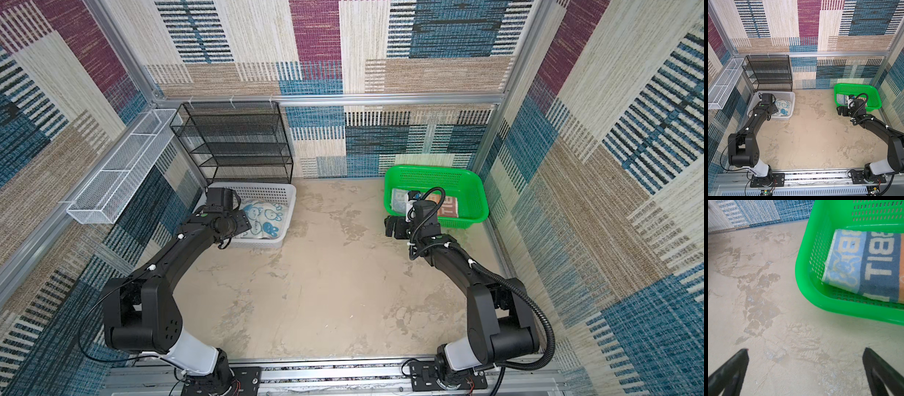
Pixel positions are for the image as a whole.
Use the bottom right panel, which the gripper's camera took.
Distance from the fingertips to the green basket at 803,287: 8.2 centimeters.
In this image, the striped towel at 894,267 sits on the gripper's right.
